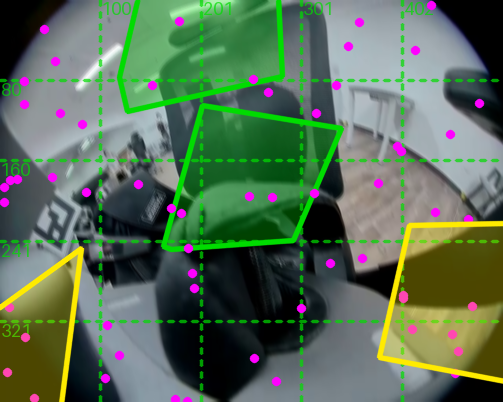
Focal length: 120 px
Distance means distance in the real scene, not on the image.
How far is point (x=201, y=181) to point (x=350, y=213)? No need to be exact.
90 centimetres
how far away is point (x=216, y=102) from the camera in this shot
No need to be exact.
23 centimetres
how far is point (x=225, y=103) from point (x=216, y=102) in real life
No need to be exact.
3 centimetres
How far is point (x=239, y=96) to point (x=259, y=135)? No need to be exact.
10 centimetres
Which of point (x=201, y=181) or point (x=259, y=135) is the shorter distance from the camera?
point (x=259, y=135)
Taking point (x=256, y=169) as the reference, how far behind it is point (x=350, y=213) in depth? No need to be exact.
39 centimetres
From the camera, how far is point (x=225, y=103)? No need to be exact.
22 centimetres
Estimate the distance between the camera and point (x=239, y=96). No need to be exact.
21 centimetres
